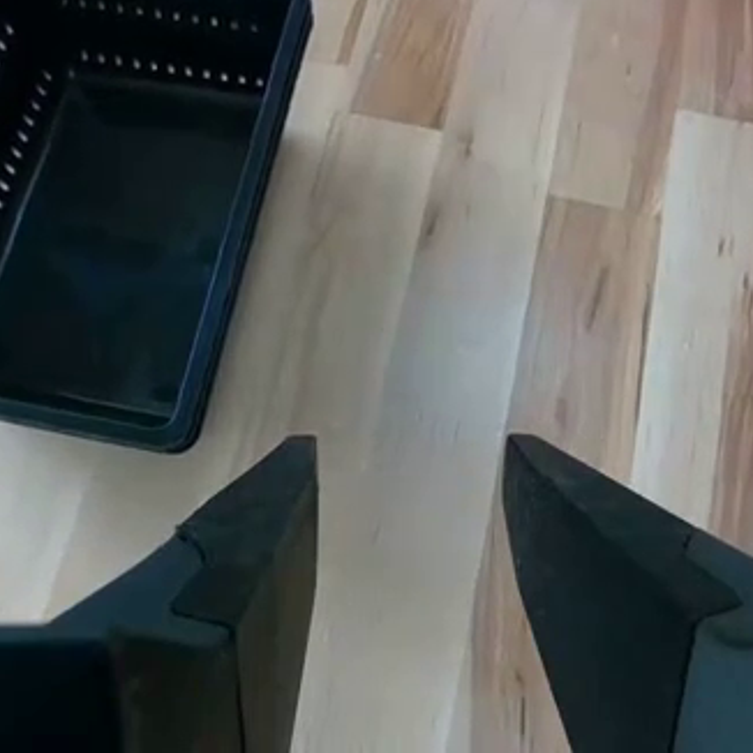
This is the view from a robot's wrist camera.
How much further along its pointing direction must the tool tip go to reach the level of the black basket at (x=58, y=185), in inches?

7.6 in.

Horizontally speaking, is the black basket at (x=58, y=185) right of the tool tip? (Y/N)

N

